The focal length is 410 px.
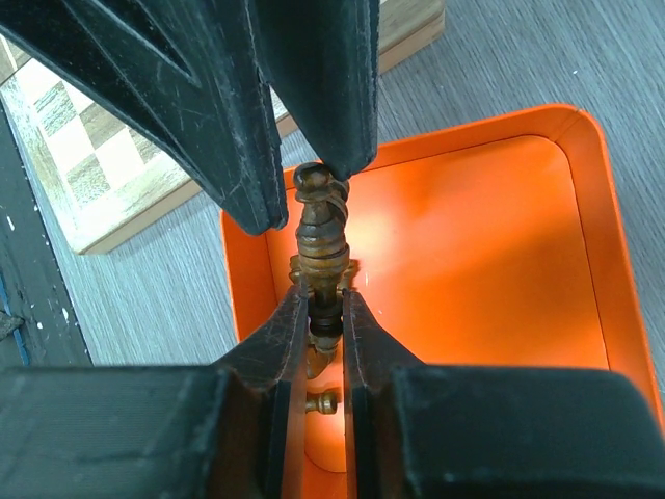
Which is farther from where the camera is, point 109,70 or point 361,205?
point 361,205

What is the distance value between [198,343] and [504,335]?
0.200m

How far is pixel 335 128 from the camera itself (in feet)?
0.363

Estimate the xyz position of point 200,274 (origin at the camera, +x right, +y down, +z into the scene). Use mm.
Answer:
(-94, 18, 284)

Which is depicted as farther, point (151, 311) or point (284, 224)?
point (151, 311)

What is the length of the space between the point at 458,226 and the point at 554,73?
0.098m

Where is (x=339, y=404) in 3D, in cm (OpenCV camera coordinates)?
(0.3, 9.8, 25.4)

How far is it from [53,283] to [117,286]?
0.208 ft

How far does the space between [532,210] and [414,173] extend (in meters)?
0.069

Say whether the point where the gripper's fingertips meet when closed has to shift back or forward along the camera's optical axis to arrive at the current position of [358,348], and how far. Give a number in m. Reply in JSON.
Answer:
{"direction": "back", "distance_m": 0.059}

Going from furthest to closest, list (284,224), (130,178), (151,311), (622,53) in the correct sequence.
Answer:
1. (151,311)
2. (130,178)
3. (622,53)
4. (284,224)

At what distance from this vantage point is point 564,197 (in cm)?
22.0

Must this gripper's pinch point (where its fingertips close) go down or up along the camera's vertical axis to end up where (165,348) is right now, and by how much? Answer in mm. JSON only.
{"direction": "down", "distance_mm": 54}

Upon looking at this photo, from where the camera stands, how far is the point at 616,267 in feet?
0.575

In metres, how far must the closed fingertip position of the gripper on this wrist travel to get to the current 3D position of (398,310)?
0.106

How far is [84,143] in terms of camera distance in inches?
10.98

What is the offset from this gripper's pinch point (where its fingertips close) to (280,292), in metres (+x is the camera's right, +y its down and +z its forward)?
(-0.032, 0.010, 0.115)

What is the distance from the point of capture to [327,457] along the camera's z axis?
257mm

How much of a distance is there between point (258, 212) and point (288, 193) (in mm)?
170

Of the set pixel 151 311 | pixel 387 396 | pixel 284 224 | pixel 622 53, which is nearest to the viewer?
pixel 387 396

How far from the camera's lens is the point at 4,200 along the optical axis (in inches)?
13.10

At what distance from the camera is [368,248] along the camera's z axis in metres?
0.249

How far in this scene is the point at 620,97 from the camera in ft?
0.703

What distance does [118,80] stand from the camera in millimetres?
92

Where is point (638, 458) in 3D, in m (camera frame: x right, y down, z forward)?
(0.023, 0.016, 0.030)

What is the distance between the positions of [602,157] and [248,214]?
15.2 cm

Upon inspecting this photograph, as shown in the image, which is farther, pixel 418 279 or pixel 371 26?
pixel 418 279
